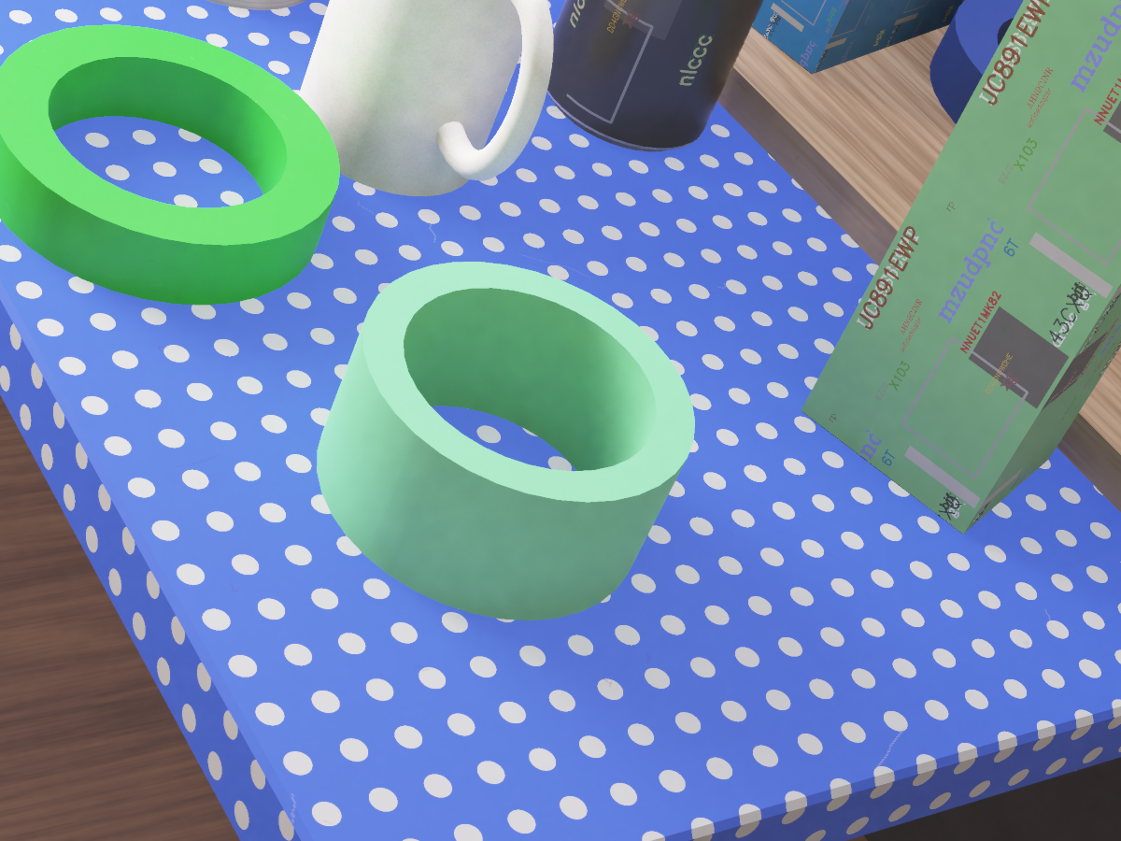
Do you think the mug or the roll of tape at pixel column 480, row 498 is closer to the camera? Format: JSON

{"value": "roll of tape"}

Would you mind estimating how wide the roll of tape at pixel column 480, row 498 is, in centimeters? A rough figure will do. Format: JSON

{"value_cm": 10}

